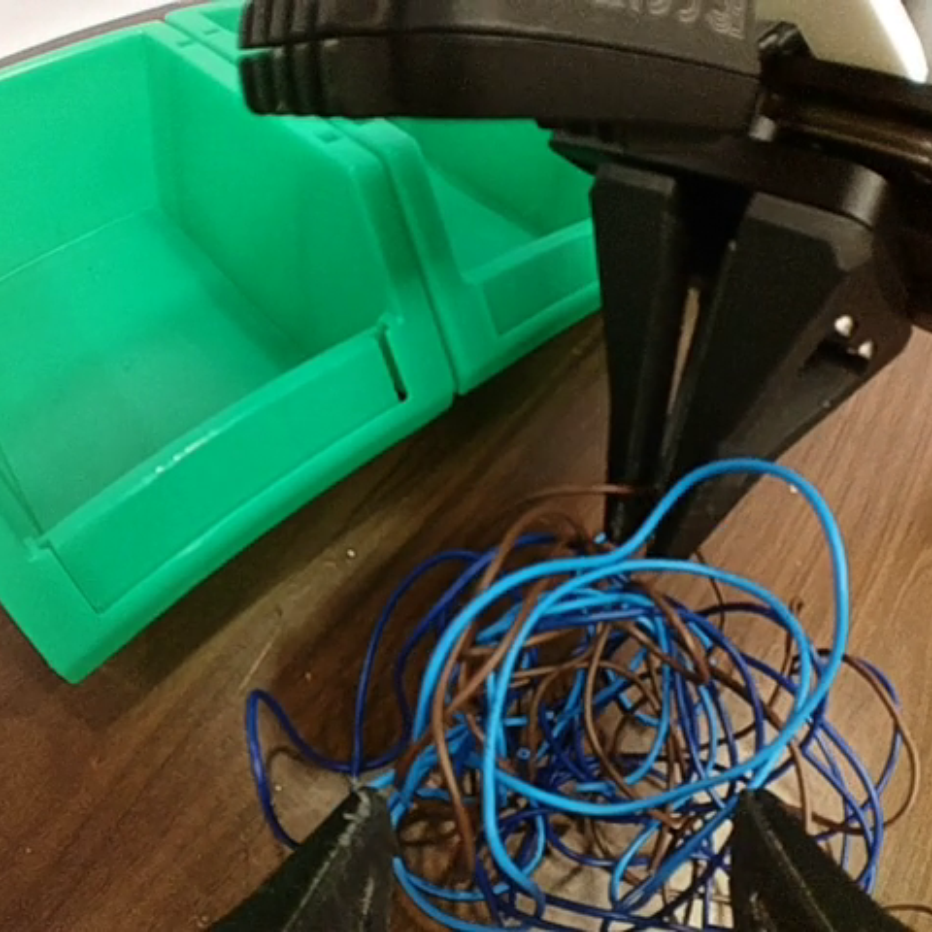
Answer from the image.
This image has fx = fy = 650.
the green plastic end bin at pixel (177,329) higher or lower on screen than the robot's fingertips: higher
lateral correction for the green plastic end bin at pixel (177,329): left
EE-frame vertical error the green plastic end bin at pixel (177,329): up by 5.6 cm
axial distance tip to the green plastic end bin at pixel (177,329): 12.9 cm
